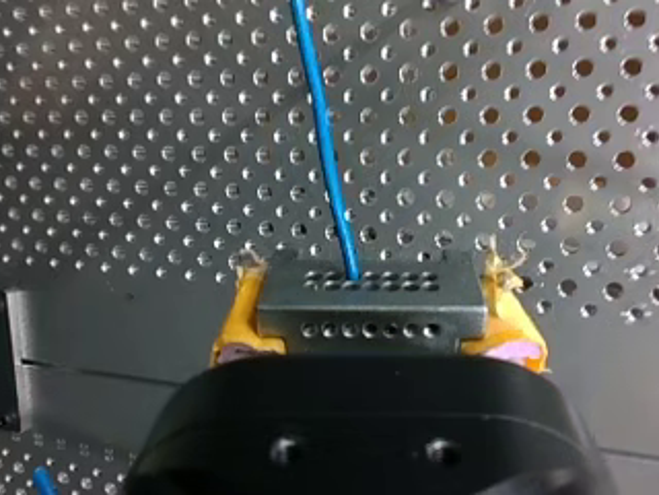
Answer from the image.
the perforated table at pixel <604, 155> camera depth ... 289 mm
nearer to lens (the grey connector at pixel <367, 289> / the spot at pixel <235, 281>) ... the grey connector at pixel <367, 289>
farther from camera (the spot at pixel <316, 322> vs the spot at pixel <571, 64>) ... the spot at pixel <571, 64>
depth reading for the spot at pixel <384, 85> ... 328 mm
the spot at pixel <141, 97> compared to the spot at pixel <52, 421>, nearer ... the spot at pixel <141, 97>
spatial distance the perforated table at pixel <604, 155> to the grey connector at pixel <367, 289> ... 214 mm
